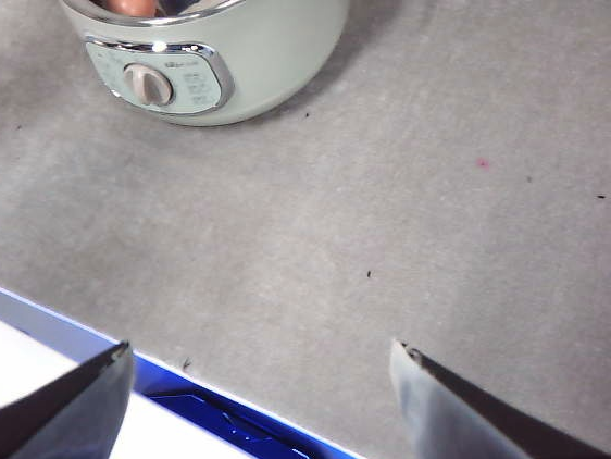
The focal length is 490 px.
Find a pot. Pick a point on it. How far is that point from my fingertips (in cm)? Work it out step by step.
Where the fingertips would meet: pixel (271, 354), depth ≈ 13.4 cm
Pot: pixel (242, 65), depth ≈ 37.6 cm
Forward = object depth − fingertip depth = 37.6 − 13.4 = 24.2 cm
Right of the fingertips ≈ -2.2 cm
Down from the fingertips ≈ -17.4 cm
Straight-line distance = √(forward² + right² + down²) = √(24.2² + (-2.2)² + (-17.4)²) = 29.9 cm
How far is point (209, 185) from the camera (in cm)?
44.0
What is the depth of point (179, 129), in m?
0.467
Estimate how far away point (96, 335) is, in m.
0.407
